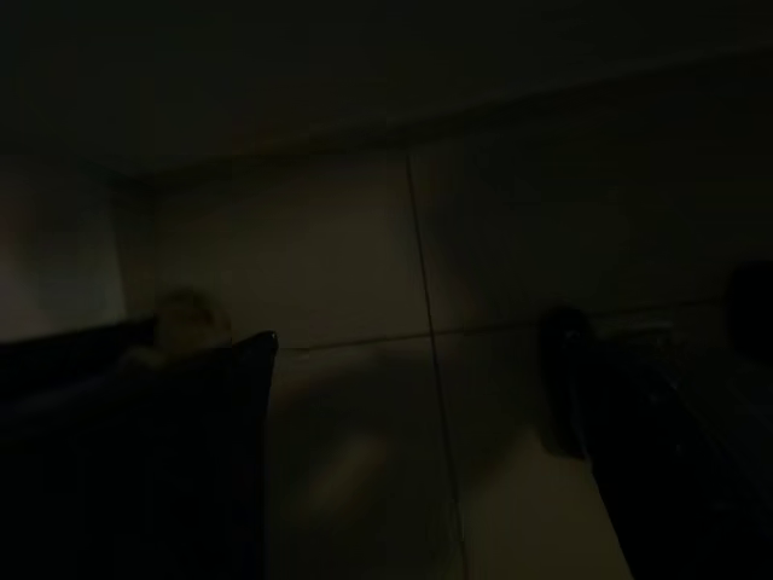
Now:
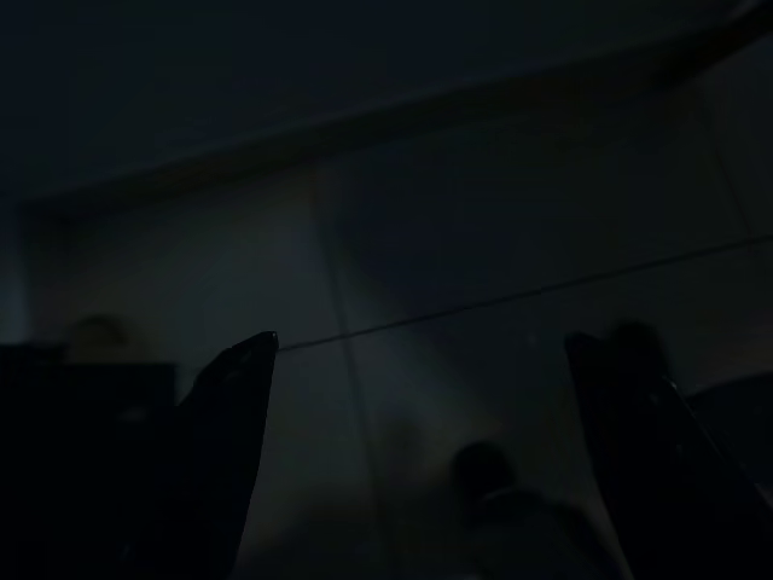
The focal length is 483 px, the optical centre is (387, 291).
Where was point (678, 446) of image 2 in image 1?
on the gripper
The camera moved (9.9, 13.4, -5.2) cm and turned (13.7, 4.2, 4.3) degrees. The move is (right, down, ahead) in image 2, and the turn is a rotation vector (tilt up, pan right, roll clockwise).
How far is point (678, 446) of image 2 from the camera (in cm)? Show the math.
Match in image 1: it moves with the camera, so can't triangulate
Estimated depth: about 7.0 cm
